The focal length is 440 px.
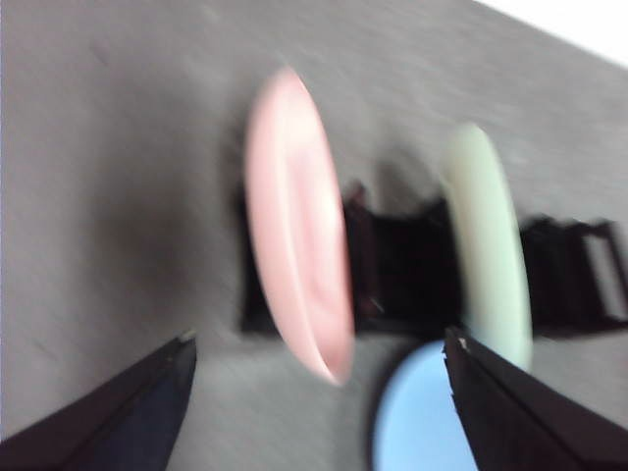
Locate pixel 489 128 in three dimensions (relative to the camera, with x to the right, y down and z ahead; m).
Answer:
(0.222, -0.143, 0.593)

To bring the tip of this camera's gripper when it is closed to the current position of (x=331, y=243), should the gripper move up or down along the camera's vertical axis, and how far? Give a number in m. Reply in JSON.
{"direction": "up", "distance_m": 0.023}

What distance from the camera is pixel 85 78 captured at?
1.252 feet

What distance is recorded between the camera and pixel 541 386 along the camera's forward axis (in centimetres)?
9.0

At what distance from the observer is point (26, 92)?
1.169 feet

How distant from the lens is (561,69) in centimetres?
73.3

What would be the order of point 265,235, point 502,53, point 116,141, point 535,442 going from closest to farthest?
point 535,442 < point 265,235 < point 116,141 < point 502,53

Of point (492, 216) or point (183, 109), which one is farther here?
point (183, 109)

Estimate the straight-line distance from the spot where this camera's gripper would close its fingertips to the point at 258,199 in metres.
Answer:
0.119

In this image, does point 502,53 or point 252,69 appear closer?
point 252,69

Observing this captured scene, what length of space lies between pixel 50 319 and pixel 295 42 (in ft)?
1.216

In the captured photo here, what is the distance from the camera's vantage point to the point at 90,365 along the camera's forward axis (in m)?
0.307

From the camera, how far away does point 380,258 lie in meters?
0.431

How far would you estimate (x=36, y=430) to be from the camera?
77 millimetres

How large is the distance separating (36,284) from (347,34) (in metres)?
0.428

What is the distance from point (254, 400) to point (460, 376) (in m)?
0.266

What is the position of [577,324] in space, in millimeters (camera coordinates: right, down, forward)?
(264, 91, 462)

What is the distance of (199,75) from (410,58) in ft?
0.932

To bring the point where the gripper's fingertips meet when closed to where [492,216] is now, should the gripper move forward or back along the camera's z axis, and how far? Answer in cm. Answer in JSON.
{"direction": "forward", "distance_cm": 17.3}

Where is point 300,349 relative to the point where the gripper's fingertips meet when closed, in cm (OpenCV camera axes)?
(-1.3, 3.4, 12.4)

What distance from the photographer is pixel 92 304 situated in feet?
1.054

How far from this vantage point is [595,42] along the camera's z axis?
0.793 m

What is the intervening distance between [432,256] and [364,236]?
4.40 inches

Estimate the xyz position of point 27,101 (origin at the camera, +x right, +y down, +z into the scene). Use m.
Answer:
(-0.233, -0.107, 0.354)

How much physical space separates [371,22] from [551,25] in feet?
1.253

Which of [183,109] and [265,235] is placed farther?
[183,109]

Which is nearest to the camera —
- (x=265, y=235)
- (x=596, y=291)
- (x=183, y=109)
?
(x=265, y=235)
